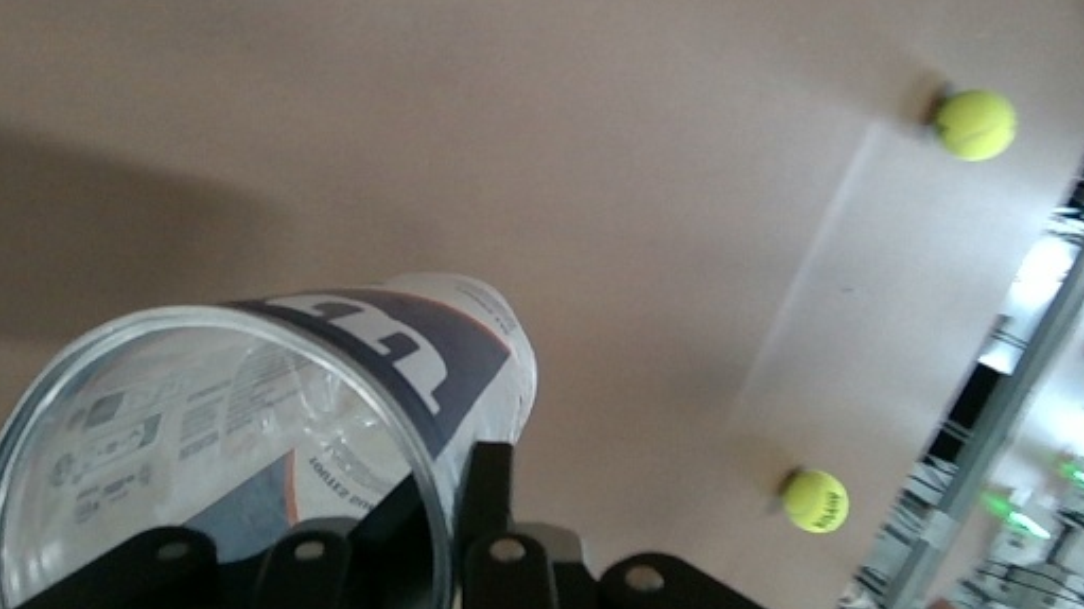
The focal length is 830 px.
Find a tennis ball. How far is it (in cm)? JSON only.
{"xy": [974, 124], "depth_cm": 77.3}
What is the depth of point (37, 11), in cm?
26.6
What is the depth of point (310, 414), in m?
0.237
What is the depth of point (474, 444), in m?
0.159
